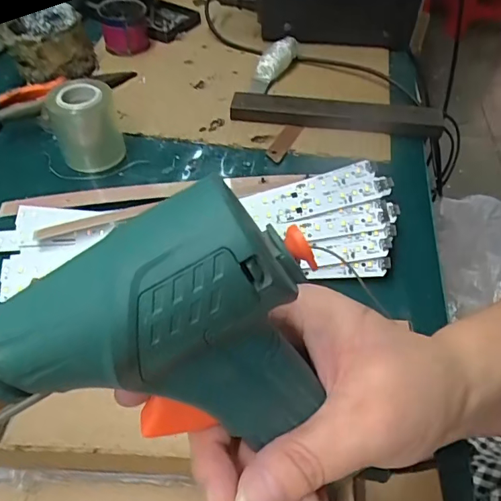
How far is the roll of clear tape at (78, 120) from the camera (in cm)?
44.3
